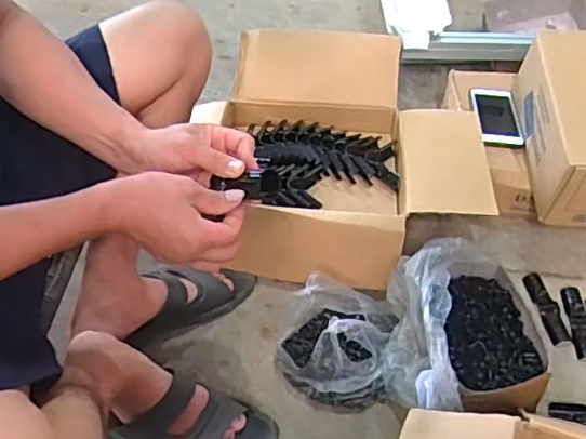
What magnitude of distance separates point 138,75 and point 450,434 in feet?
1.924

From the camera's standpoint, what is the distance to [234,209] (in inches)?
25.38

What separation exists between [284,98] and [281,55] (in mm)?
83

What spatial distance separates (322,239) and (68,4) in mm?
1117

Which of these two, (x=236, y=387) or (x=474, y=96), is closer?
(x=236, y=387)

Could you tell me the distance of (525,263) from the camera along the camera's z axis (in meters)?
1.050

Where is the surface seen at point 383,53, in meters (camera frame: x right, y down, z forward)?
(0.163, -0.300, 1.124)

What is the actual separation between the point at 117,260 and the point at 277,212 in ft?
0.828

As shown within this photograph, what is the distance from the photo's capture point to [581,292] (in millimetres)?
990

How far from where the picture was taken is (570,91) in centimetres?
95.1

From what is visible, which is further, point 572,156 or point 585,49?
point 585,49

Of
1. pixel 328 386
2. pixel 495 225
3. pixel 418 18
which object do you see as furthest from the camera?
pixel 418 18

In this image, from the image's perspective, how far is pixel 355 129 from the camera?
111.6cm

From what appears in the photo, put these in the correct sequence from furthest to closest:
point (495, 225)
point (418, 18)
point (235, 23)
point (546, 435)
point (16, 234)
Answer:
point (235, 23), point (418, 18), point (495, 225), point (546, 435), point (16, 234)

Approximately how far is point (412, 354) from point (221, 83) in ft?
2.751

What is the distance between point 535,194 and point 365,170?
10.84 inches

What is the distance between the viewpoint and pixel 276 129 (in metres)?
1.115

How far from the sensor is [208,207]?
628 millimetres

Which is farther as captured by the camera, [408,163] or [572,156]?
[408,163]

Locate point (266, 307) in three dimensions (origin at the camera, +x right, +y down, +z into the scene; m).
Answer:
(-0.042, 0.140, 0.989)

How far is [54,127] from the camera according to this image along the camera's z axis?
724mm

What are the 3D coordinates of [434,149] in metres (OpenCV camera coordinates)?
(0.230, -0.114, 1.016)

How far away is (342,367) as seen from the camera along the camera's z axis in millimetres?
829
